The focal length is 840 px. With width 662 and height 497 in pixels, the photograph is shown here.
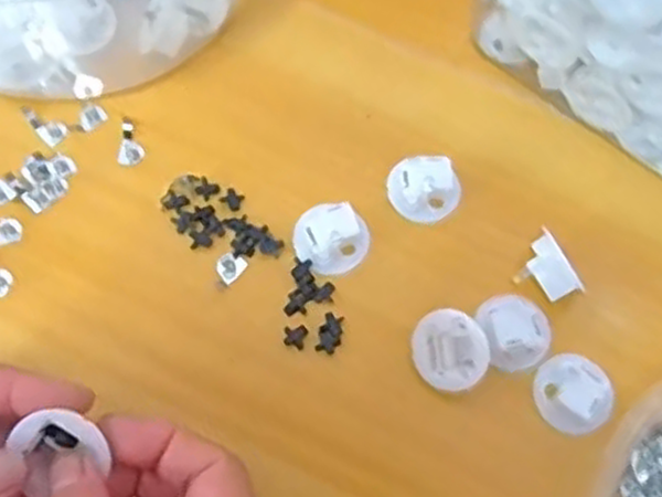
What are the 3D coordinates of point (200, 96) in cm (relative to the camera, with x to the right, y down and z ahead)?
(-6.2, -7.2, 40.1)

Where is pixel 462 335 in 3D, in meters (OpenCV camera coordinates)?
(0.054, 0.035, 0.341)

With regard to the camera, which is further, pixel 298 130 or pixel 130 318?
pixel 298 130

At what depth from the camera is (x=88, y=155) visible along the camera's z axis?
39.1cm

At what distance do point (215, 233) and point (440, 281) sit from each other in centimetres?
10.2

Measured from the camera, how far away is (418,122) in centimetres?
40.3

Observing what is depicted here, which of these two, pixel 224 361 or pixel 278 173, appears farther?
pixel 278 173

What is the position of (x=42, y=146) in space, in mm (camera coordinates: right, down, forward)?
(-132, -47, 384)

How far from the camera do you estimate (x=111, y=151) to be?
389 mm

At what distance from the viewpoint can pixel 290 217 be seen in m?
0.377

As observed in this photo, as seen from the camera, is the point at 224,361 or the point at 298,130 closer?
the point at 224,361

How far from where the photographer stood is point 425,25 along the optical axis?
0.425 metres

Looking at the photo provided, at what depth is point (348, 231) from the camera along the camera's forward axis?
363mm

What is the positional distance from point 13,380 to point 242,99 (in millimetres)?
183

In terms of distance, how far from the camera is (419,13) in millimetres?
427

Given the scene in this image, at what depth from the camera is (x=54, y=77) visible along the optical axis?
15.56 inches

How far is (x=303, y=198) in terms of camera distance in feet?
1.254

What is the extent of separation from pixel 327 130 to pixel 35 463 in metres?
0.199

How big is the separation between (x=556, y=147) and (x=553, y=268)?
72 millimetres

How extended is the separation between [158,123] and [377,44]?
116 millimetres

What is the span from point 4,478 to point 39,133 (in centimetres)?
18.2
